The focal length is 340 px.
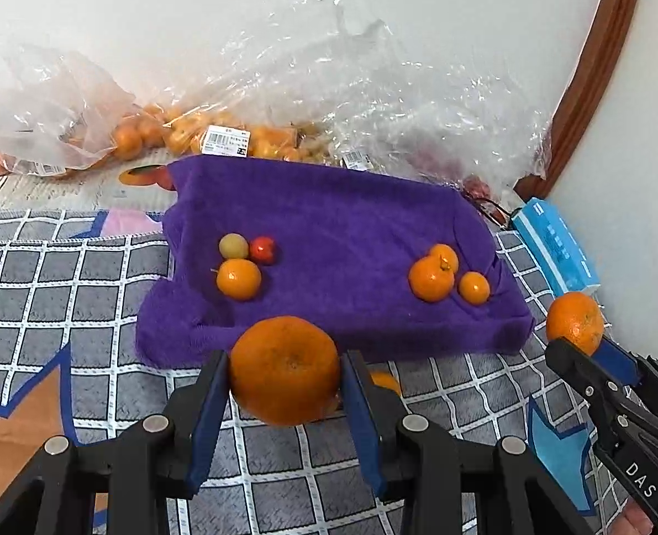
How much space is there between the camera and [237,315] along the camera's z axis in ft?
0.806

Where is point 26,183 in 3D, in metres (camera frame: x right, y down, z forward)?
(-0.342, -0.101, 0.265)

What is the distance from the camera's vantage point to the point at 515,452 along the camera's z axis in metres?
0.066

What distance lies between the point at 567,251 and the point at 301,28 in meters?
0.433

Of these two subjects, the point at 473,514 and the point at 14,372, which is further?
the point at 473,514

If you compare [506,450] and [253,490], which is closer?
[506,450]

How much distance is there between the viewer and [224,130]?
36.0 cm

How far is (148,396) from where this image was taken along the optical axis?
182 millimetres

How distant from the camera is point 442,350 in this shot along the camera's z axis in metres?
0.277

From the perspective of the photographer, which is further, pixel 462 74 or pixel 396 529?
pixel 462 74

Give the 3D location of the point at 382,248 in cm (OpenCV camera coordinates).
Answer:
(5.6, -1.9, 35.0)

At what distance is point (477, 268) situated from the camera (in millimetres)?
363

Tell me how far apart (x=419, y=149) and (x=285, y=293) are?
0.250 meters

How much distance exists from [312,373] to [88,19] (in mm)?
477

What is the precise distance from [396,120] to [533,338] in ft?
0.982

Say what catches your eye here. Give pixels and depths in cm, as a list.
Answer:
- checked mat (14,287): 19.2 cm
- purple towel (346,221): 36.1 cm
- mandarin (285,370): 10.6 cm
- small orange fruit (237,279): 24.0 cm

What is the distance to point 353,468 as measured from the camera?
198mm

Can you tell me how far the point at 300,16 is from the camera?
0.957 feet
